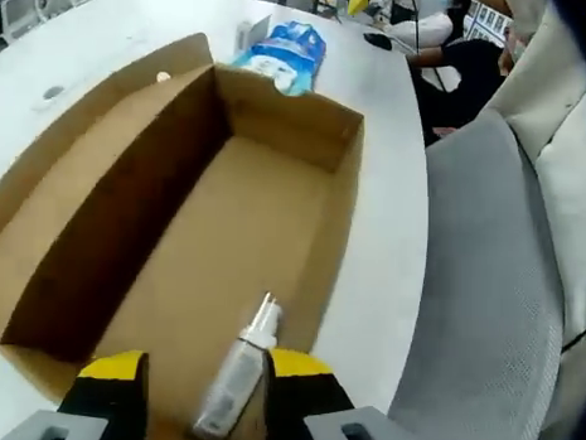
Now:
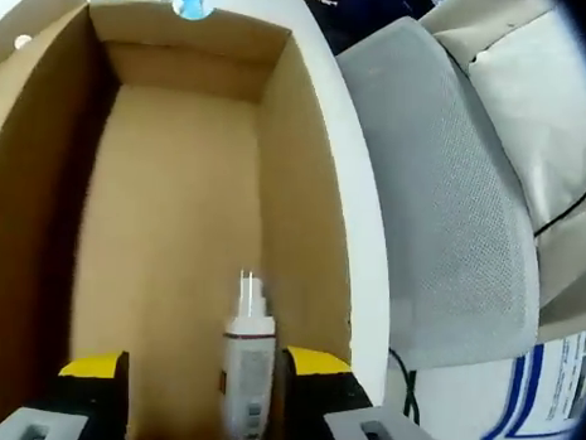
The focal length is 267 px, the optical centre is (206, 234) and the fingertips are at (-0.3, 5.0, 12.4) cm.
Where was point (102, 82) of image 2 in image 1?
[215, 131]
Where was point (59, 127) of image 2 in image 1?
[172, 155]
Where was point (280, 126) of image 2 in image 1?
[338, 198]
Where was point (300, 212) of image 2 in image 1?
[322, 261]
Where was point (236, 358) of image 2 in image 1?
[233, 360]
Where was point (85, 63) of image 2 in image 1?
[203, 114]
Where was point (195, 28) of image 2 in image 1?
[292, 103]
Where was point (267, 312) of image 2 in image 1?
[275, 333]
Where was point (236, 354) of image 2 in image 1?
[235, 357]
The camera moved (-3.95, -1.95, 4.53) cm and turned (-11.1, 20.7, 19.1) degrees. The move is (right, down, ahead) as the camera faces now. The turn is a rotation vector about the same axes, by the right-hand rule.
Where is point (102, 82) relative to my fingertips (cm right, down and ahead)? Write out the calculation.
Match in image 1: (215, 131)
Lens distortion: too large to triangulate
Depth by eye ≈ 18.3 cm
Right of the camera ≈ -8.6 cm
Down from the camera ≈ -12.6 cm
Offset = (right, down, depth) − fingertips = (-8.6, -12.6, 18.3) − (-0.3, 5.0, 12.4) = (-8.3, -17.6, 5.9) cm
Between the fingers? no
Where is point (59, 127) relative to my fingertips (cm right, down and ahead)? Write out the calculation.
Match in image 1: (172, 155)
Lens distortion: too large to triangulate
Depth by eye ≈ 13.8 cm
Right of the camera ≈ -9.1 cm
Down from the camera ≈ -6.6 cm
Offset = (right, down, depth) − fingertips = (-9.1, -6.6, 13.8) − (-0.3, 5.0, 12.4) = (-8.8, -11.6, 1.4) cm
Between the fingers? no
